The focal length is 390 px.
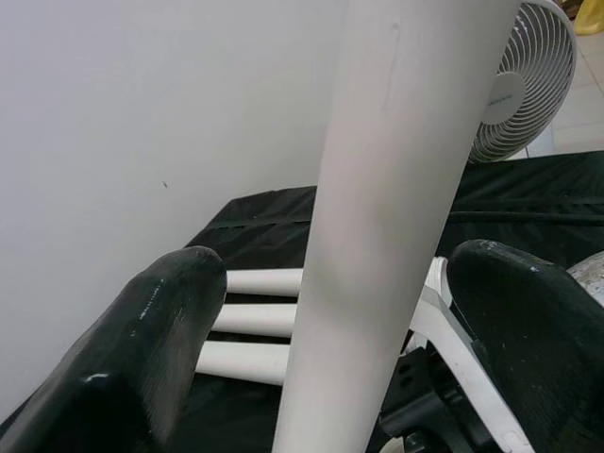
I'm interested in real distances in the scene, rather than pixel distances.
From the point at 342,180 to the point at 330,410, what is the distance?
76mm

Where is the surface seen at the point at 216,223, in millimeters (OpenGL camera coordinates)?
(-159, 0, -672)

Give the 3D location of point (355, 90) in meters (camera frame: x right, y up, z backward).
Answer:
(0.011, 0.030, -0.088)

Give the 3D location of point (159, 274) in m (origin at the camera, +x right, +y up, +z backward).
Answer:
(-0.029, -0.010, -0.076)

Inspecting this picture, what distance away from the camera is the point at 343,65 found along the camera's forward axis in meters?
0.092

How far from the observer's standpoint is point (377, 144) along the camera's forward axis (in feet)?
0.288

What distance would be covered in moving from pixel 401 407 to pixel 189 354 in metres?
0.112

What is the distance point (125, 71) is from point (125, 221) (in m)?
0.219

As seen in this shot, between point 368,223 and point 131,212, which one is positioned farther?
point 131,212

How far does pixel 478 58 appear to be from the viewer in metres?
0.082

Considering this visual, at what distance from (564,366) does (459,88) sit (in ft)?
0.187

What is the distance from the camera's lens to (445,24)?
78 mm

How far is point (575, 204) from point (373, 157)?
1.202 ft

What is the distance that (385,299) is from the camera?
0.103 meters

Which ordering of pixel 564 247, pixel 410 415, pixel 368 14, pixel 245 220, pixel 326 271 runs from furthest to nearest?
pixel 245 220 → pixel 564 247 → pixel 410 415 → pixel 326 271 → pixel 368 14

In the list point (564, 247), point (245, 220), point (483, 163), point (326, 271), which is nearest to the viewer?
point (326, 271)

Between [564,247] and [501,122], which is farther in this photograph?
[501,122]

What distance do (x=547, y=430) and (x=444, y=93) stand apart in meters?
0.067

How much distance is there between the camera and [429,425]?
14.9cm

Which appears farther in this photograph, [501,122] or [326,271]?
[501,122]

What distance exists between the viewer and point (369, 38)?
3.23 inches

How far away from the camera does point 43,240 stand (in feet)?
1.460

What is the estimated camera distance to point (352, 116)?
0.296ft
